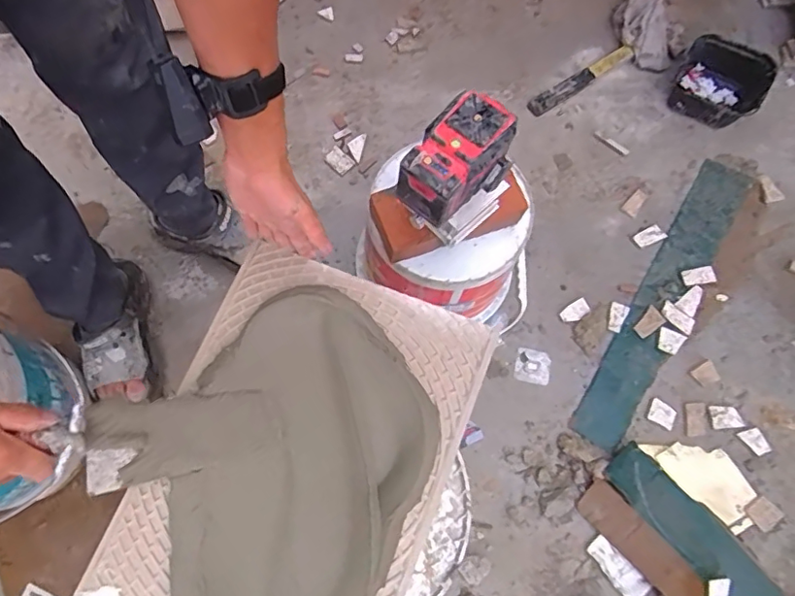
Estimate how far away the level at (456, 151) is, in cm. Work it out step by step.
Edges: (505, 107), (413, 213)
Real span ≈ 15.9 cm
Span in pixels = √((505 − 413)² + (213 − 107)²) = 140 px
Focal length ≈ 540 px
Depth = focal length × real span / span in pixels = 540 × 15.9 / 140 = 61.3 cm
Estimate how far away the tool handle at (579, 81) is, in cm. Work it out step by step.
Edges: (529, 111), (632, 51)
Real span ≈ 26.2 cm
Span in pixels = √((632 − 529)² + (111 − 51)²) = 119 px
Depth = focal length × real span / span in pixels = 540 × 26.2 / 119 = 118.9 cm
